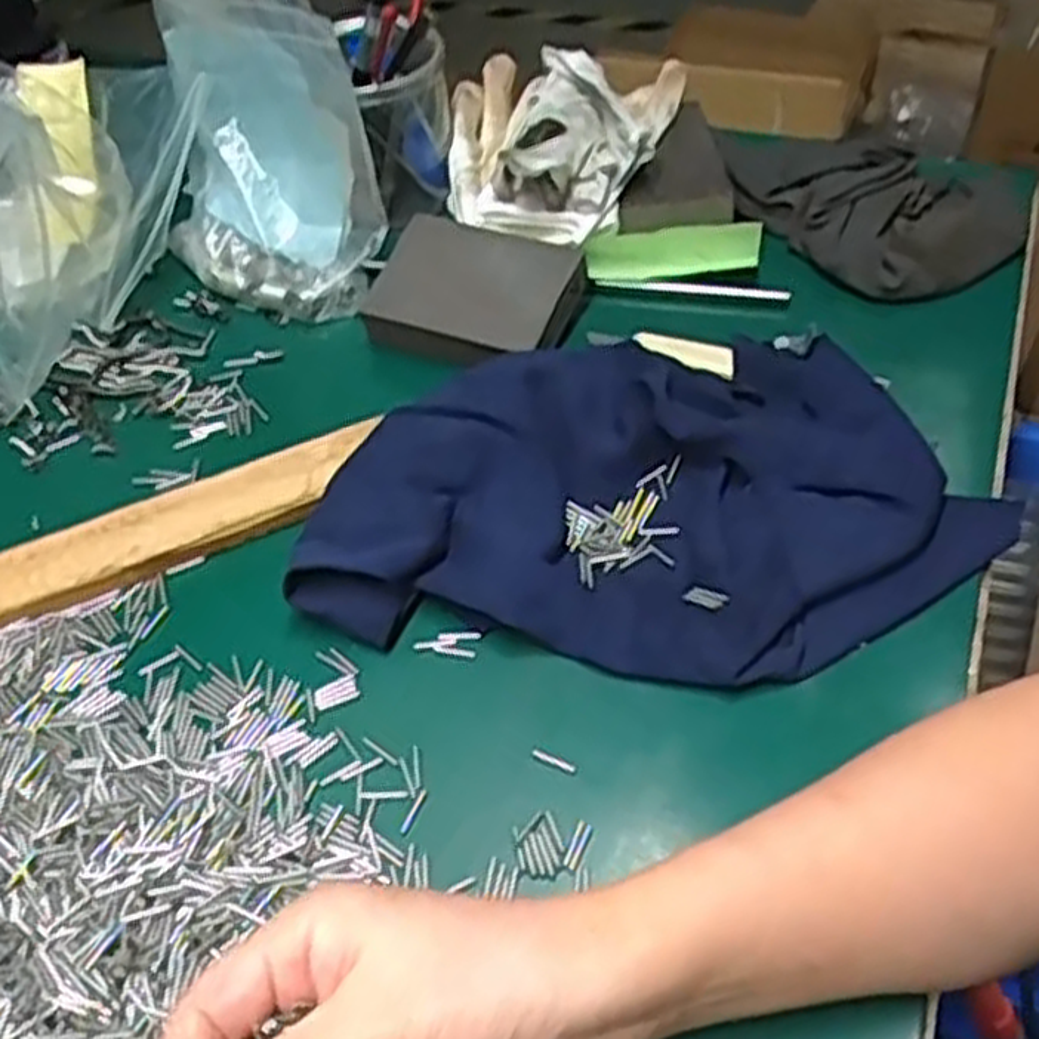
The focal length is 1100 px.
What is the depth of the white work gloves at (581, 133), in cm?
63.0
